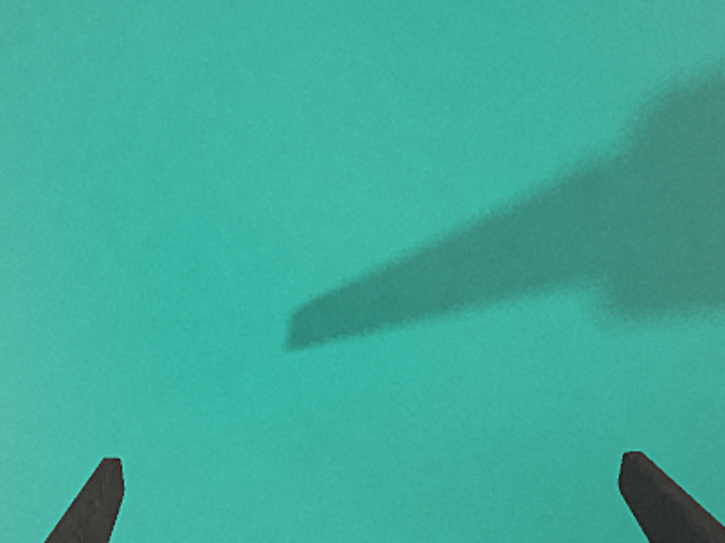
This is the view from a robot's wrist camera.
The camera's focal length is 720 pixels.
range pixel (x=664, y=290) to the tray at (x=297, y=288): 3.2 inches
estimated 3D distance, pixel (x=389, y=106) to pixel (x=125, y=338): 2.7 inches
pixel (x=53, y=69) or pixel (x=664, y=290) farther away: pixel (x=664, y=290)
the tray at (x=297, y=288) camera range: 5.6 inches
